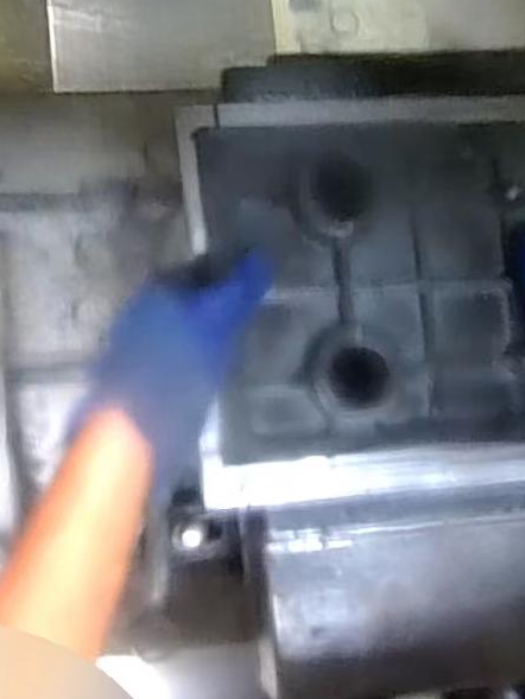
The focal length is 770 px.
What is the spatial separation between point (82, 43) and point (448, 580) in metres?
0.815

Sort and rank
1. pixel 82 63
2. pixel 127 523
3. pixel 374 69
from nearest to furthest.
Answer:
pixel 127 523 → pixel 374 69 → pixel 82 63

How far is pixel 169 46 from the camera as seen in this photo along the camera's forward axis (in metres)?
1.047

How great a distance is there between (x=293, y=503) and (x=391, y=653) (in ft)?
0.384

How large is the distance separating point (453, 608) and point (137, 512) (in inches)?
8.94

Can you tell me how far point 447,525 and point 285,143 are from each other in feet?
0.866

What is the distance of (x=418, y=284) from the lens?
49.7 cm

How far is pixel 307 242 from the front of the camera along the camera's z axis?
0.492m

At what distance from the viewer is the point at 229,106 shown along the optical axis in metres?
0.513

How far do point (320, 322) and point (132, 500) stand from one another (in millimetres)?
169

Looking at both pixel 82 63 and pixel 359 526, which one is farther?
pixel 82 63

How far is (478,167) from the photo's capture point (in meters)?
0.518

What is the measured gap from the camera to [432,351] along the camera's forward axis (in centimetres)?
49.3

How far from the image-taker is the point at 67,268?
2.277 ft

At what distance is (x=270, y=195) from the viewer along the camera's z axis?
496mm

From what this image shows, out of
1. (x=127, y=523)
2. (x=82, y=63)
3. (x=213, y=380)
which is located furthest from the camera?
(x=82, y=63)

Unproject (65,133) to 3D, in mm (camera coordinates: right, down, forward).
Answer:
(-178, -194, 722)

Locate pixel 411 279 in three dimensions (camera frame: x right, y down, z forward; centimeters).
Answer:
(9.5, -4.4, 49.8)

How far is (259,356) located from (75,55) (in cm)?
68.2

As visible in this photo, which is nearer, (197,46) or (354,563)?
(354,563)

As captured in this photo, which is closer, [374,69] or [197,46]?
[374,69]

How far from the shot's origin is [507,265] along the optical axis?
503 mm

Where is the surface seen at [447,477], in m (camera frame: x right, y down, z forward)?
(0.118, 0.082, 0.487)
